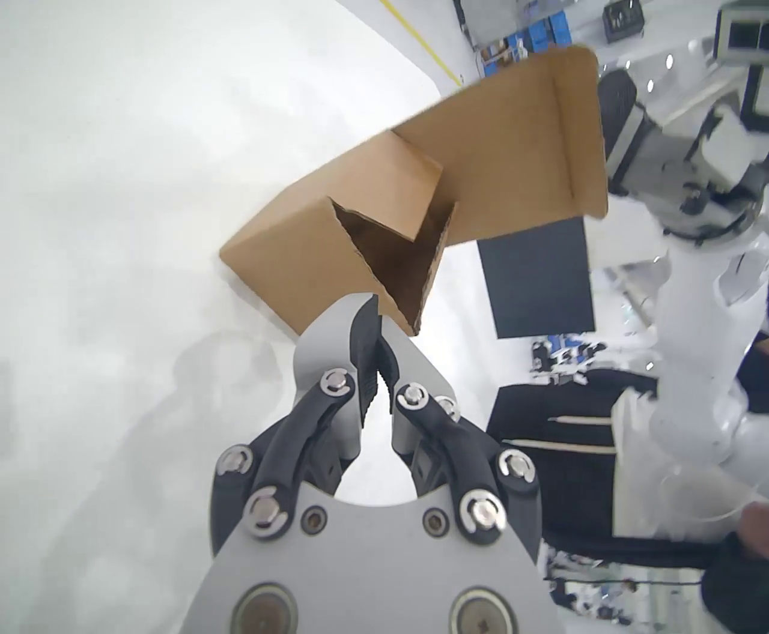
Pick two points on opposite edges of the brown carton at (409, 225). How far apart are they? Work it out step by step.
True span ~ 18.8 cm
Edges: (271, 307), (599, 113)
Span in the image = sqrt((599 - 271)**2 + (307 - 113)**2) = 381 px
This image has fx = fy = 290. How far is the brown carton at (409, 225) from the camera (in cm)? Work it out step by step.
Distance = focal length * true span / span in the image = 290 * 18.8 / 381 = 14.3 cm
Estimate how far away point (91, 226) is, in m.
0.11
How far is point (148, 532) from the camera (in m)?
0.11
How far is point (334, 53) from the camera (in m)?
0.26
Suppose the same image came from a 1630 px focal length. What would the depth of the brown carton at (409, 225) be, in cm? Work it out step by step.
Distance = focal length * true span / span in the image = 1630 * 18.8 / 381 = 80.4 cm
